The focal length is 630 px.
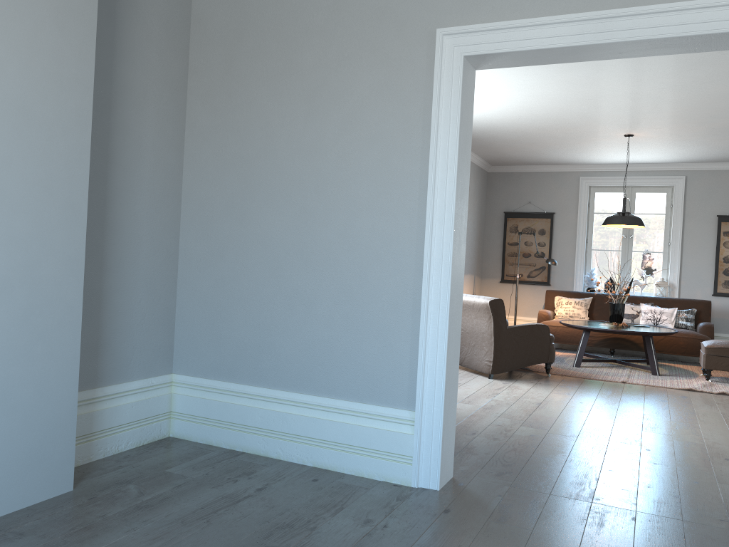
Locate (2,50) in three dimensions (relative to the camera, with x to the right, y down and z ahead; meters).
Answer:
(-1.35, -0.82, 2.36)

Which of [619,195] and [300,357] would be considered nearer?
[300,357]

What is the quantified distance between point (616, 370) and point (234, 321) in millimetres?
5166

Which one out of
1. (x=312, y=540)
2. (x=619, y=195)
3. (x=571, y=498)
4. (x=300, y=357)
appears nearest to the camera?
(x=312, y=540)

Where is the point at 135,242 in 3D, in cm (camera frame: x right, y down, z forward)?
(-123, -14, 339)

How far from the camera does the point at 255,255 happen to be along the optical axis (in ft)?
11.4

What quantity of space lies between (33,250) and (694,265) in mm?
8838

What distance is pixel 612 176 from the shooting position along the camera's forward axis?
9459 millimetres

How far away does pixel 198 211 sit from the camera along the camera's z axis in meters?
3.64

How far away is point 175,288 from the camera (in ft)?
12.1

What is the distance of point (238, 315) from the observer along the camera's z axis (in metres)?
3.52

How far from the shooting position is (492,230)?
10.2 m

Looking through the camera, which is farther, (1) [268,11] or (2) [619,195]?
(2) [619,195]

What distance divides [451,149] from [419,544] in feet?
5.69

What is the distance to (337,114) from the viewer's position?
3.28 metres

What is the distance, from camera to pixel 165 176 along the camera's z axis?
357 centimetres

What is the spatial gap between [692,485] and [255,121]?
3023 millimetres

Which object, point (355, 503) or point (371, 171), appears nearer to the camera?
point (355, 503)

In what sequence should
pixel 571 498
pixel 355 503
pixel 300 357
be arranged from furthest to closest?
pixel 300 357 → pixel 571 498 → pixel 355 503

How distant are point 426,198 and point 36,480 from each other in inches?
82.6

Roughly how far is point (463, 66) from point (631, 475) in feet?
7.61

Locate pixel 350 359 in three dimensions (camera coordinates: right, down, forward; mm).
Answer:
(-71, 459, 3227)

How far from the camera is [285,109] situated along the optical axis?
11.2 ft
